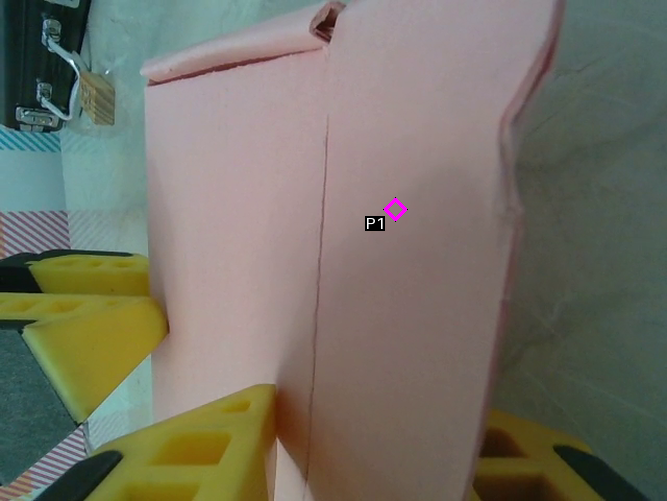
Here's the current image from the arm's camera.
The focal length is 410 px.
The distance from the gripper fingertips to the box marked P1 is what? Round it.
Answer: About 5 cm straight-line.
